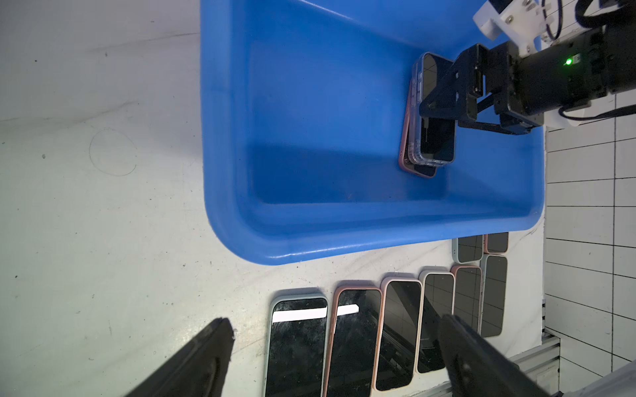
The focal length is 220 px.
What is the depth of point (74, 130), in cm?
19.5
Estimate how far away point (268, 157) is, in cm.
26.4
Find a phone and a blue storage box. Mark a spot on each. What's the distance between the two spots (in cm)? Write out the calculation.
Phone: pixel (296, 335), depth ≈ 27.5 cm
Blue storage box: pixel (305, 68), depth ≈ 28.5 cm
Gap in the image plane ≈ 31.5 cm
Depth gap = 28.5 - 27.5 = 1.0 cm
Distance = sqrt(gap in the image plane^2 + depth gap^2) = sqrt(31.5^2 + 1.0^2) = 31.5 cm
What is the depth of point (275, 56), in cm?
26.9
